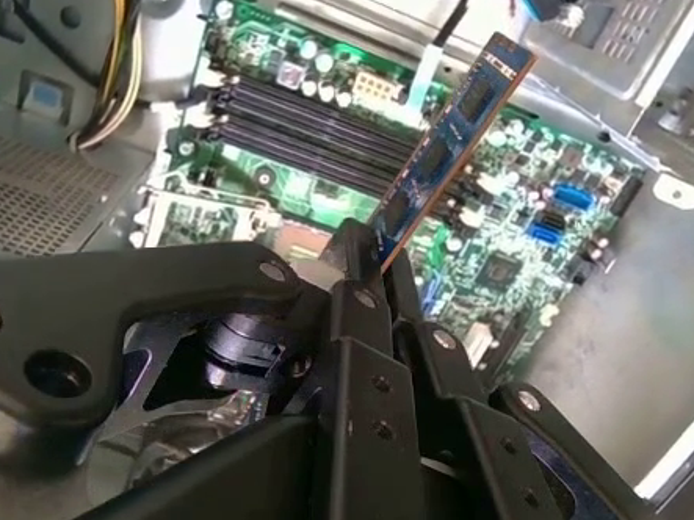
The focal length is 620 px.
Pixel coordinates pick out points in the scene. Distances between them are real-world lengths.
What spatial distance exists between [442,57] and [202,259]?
0.823 feet

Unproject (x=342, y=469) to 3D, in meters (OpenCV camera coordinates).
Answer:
(-0.001, 0.024, 0.071)

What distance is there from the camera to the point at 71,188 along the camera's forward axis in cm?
27.6

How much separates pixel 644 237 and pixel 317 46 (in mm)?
198

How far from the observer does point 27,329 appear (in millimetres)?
72

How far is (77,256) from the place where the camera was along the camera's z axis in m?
0.088

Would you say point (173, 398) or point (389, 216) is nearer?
point (173, 398)

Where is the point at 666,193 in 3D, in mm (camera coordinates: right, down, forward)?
(100, -21, 195)

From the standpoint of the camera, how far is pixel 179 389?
0.337 ft

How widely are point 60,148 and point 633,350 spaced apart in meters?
0.306

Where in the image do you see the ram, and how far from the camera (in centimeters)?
(456, 143), 14.0 centimeters

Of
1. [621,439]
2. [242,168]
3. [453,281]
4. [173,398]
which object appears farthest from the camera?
[453,281]

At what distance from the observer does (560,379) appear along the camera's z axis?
36.5 centimetres

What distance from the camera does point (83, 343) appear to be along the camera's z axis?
7.4 centimetres

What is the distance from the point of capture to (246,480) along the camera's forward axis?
7.2cm

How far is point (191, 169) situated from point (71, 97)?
0.234 feet

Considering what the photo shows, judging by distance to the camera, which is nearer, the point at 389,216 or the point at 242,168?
the point at 389,216

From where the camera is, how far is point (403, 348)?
0.407 feet
